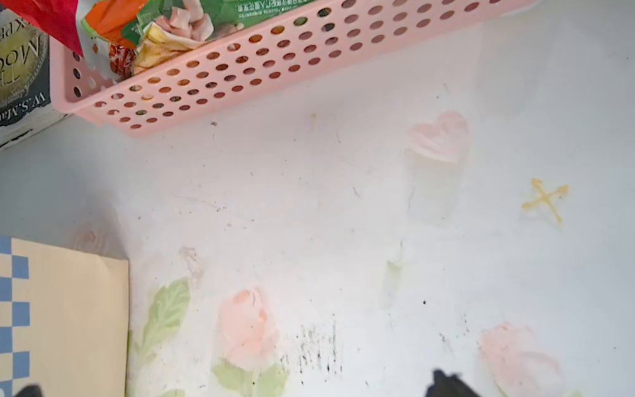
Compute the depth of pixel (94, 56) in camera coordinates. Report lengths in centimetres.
25.7
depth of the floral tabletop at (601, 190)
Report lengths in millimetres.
284
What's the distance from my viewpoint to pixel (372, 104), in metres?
0.314
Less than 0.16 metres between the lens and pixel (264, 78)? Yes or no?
no
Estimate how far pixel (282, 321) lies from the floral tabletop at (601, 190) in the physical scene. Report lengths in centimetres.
20.2
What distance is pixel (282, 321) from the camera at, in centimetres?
29.4
